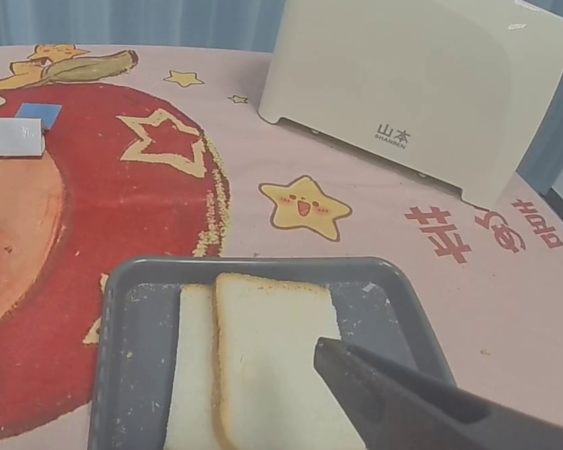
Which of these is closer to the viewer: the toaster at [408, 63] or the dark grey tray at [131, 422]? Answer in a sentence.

The dark grey tray is the nearer one.

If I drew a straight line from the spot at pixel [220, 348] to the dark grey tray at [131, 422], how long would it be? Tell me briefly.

About 4.4 cm, straight-line.

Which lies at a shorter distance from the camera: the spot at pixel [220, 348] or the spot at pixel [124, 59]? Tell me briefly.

Should be the spot at pixel [220, 348].

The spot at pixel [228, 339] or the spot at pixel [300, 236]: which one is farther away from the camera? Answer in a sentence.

The more distant is the spot at pixel [300, 236].

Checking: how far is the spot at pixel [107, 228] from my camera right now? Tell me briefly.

Maybe 18.1 cm.

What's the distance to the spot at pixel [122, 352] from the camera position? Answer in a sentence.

It's 13.4 cm away.

